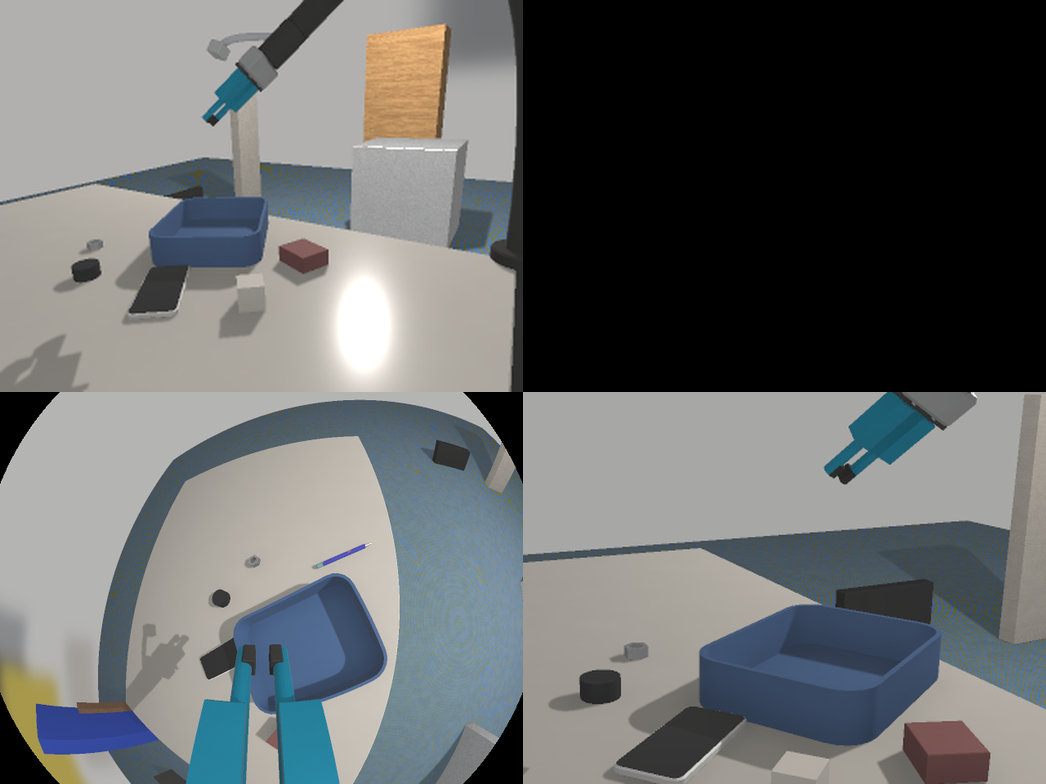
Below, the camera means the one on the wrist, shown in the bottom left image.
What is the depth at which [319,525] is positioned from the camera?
0.393 metres

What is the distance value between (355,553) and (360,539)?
3.9cm

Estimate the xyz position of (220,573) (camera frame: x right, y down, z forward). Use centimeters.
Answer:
(-11.5, -4.0, 48.0)

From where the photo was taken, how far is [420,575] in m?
0.833

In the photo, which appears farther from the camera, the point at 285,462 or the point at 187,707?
the point at 285,462

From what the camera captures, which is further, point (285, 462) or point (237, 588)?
point (285, 462)

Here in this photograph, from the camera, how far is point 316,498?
0.420m

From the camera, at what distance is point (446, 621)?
0.668 metres

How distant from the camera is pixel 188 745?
355 mm

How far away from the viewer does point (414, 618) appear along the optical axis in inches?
31.31

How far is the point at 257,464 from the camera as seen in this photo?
587mm

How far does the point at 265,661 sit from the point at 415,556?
4.108 feet

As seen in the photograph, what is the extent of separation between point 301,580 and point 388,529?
244mm

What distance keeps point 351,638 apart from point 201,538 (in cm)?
54.0

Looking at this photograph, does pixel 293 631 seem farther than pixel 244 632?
No

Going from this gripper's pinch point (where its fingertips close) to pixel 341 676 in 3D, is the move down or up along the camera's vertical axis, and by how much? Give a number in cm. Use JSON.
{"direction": "down", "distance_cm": 12.1}

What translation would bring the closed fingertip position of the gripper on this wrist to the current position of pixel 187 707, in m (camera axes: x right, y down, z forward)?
(-0.220, 0.305, 0.277)

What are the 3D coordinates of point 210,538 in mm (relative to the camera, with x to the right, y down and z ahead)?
(-169, -163, 547)

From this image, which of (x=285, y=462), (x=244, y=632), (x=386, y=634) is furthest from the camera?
(x=285, y=462)

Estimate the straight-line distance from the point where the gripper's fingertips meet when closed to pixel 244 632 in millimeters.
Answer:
258

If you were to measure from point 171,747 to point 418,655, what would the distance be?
52.70 inches

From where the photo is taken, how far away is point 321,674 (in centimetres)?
29.6

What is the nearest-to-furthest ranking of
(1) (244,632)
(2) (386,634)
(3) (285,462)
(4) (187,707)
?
(2) (386,634), (1) (244,632), (4) (187,707), (3) (285,462)

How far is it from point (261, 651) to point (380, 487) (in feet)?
5.439

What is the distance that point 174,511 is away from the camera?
2.471 ft

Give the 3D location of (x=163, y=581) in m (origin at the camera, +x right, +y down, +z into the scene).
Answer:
(-0.374, -0.027, 0.600)

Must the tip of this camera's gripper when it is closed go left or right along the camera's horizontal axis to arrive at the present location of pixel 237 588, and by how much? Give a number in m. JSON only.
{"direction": "left", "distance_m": 0.059}
